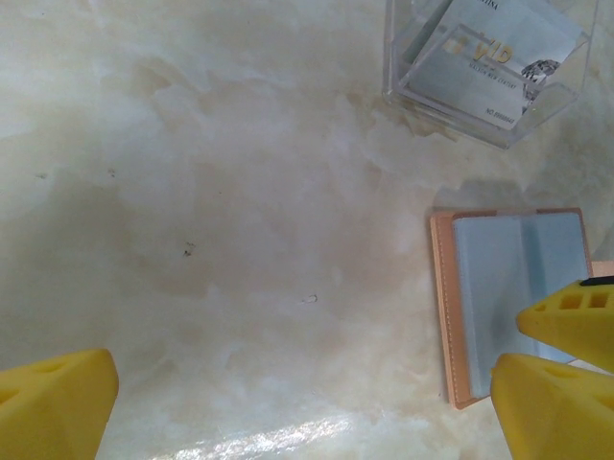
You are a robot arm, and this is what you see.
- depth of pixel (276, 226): 163 mm
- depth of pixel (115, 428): 126 mm
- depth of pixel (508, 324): 216 mm
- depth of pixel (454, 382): 196 mm
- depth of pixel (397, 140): 202 mm
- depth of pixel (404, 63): 197 mm
